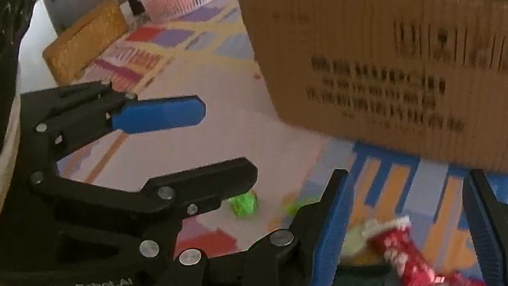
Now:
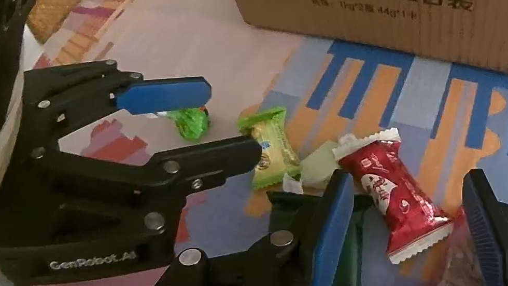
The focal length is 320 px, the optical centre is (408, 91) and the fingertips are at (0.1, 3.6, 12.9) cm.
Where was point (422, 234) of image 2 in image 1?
out of view
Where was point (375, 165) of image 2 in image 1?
[394, 243]
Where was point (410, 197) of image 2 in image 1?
[418, 265]
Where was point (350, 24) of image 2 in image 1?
[370, 132]
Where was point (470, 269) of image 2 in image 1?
out of view
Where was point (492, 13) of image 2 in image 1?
[479, 134]
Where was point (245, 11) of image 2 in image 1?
[280, 109]
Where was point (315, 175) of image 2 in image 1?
[350, 249]
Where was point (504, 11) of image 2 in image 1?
[487, 133]
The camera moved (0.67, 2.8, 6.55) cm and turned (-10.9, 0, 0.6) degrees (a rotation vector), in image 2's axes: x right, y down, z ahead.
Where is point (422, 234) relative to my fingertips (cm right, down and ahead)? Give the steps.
In image 1: out of view, so can't triangulate
Depth by eye ≈ 12.9 cm
Right of the camera ≈ 0.6 cm
Down from the camera ≈ 6.2 cm
Offset = (right, down, depth) - fingertips = (0.6, 6.2, 12.9) - (0.1, 3.6, 12.9) = (0.5, 2.6, 0.0) cm
Between the fingers? no
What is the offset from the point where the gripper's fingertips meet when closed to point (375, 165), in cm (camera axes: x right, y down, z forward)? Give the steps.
In image 1: (394, 243)
Lens distortion: significant, but it mostly cancels in the depth
Without the rotation = (394, 243) rotated by (10.9, 0, -0.6) degrees = (396, 174)
Disparity in x = 396 - 375 = 21 px
Pixels from centre = 396 - 408 = -12 px
Depth = (focal length * move right - pixels from centre * move ahead) / disparity = (320 * 0.67 - (-12) * 6.55) / 21 = (214.4 - (-78.6)) / 21 = 293 / 21 = 14.0 cm
Right of the camera = (x - centre x) * depth / focal length = (375 - 408) * 14.0 / 320 = -1.4 cm
Down from the camera = (y - centre y) * depth / focal length = (165 - 91) * 14.0 / 320 = 3.2 cm
Offset = (right, down, depth) - fingertips = (-1.4, 3.2, 14.0) - (0.1, 3.6, 12.9) = (-1.5, -0.4, 1.1) cm
Between the fingers? maybe
